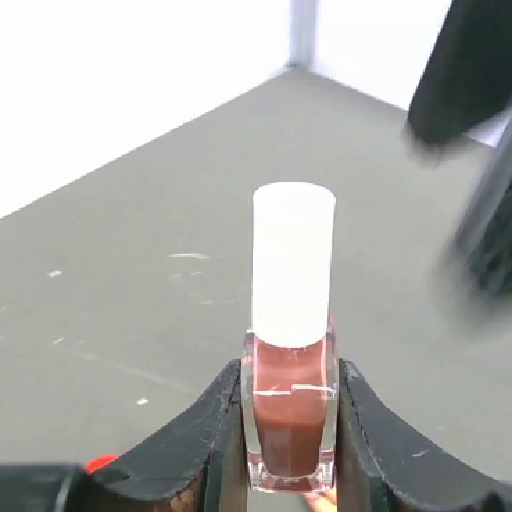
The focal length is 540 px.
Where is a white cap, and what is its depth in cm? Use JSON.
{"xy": [292, 210], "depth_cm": 9.9}
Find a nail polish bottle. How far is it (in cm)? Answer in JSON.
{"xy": [289, 360], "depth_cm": 11.2}
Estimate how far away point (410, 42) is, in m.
0.782
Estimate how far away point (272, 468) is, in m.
0.119
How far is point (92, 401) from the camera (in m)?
0.455
